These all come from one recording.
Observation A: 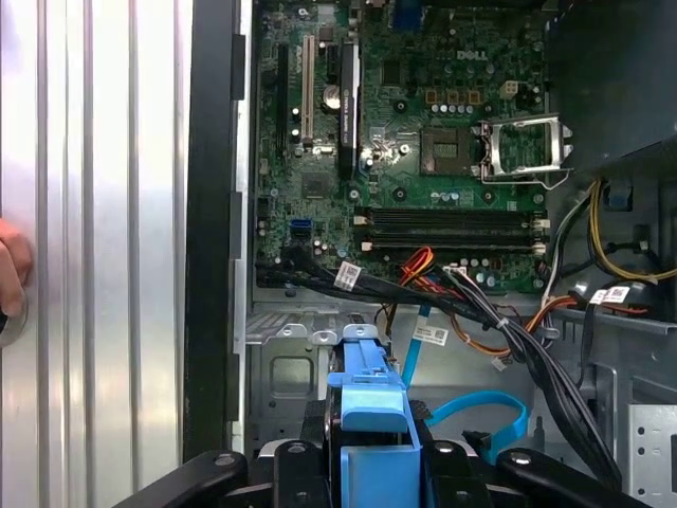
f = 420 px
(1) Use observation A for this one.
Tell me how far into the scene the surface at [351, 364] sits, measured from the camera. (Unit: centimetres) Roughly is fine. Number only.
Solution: 16
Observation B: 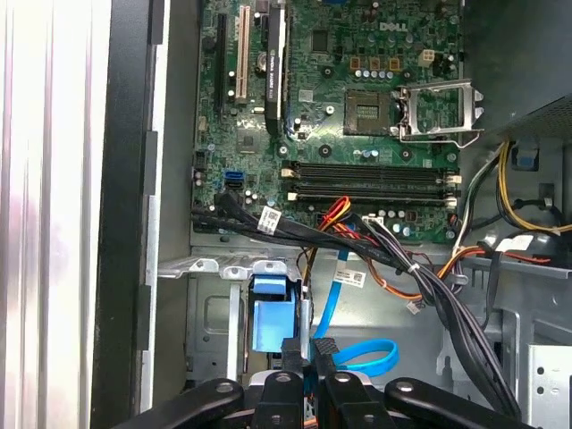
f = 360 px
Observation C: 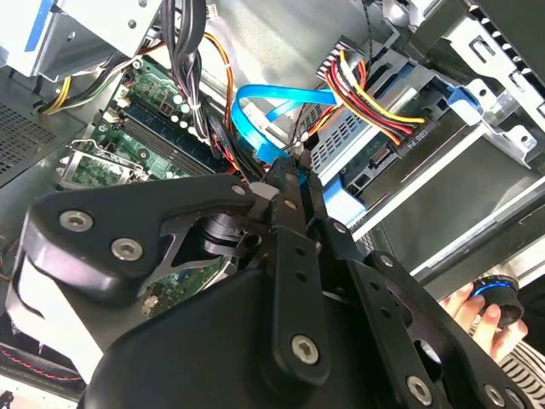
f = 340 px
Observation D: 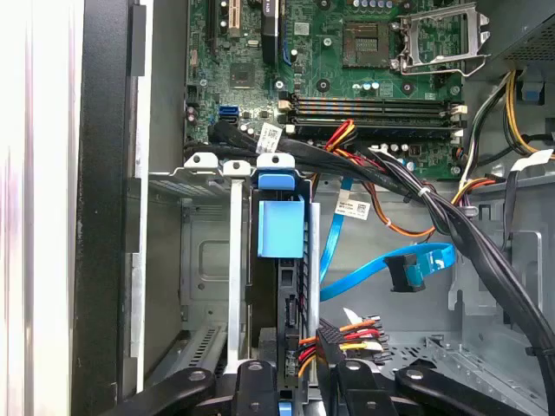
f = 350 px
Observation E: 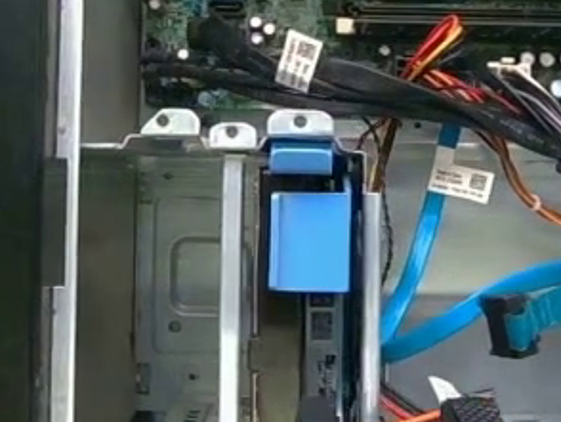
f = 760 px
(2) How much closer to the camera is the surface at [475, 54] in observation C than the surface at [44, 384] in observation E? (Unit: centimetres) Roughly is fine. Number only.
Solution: 6
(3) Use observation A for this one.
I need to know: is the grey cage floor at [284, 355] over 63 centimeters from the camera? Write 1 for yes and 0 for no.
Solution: 0
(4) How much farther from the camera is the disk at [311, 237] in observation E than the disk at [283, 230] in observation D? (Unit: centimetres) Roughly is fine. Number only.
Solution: 4
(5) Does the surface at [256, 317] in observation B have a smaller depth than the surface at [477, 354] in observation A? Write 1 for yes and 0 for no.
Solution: 1
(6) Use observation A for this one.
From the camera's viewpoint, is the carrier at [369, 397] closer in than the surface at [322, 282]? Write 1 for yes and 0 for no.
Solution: 1
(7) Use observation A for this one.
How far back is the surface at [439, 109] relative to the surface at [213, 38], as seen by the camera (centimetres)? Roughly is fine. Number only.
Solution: 16
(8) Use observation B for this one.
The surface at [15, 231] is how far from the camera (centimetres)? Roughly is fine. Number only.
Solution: 35
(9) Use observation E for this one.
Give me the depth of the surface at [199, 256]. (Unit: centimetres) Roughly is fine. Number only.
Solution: 36
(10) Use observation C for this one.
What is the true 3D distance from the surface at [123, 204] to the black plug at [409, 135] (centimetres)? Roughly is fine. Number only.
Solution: 14
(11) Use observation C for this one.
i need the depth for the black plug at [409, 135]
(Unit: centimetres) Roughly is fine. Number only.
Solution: 17
